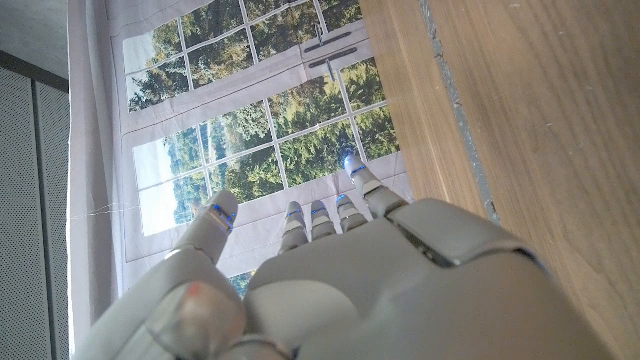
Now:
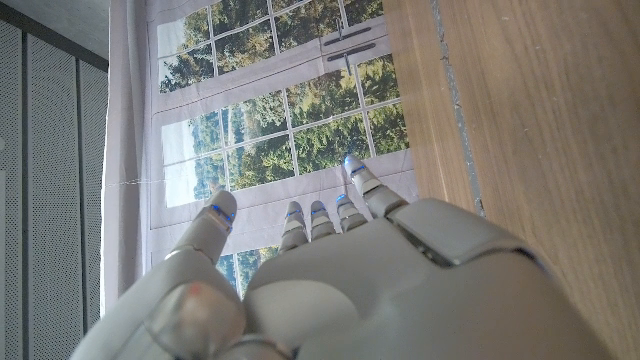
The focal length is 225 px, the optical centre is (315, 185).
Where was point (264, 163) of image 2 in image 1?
[250, 178]
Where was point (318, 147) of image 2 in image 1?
[306, 157]
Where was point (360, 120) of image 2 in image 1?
[347, 126]
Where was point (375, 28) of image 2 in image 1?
[355, 32]
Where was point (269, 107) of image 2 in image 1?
[251, 119]
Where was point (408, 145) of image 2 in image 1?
[398, 148]
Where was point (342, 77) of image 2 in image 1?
[325, 83]
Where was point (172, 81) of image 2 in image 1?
[142, 98]
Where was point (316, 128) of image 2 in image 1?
[303, 137]
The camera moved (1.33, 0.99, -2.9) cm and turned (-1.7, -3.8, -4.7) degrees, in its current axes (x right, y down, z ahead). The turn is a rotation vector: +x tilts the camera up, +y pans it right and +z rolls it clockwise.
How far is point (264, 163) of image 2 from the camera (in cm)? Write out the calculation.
In image 1: (250, 178)
Lens distortion: small
Corrected for the turn = (250, 178) rotated by (1.7, 3.8, 4.7) degrees = (267, 167)
Parallax in y = 167 - 163 = 4 px, too small to triangulate
Depth by eye ~ 60.0 cm
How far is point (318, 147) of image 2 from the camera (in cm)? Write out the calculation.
In image 1: (306, 157)
Lens distortion: small
Corrected for the turn = (306, 157) rotated by (1.7, 3.8, 4.7) degrees = (324, 150)
Parallax in x = 324 - 318 = 6 px, too small to triangulate
Depth by eye ~ 57.7 cm
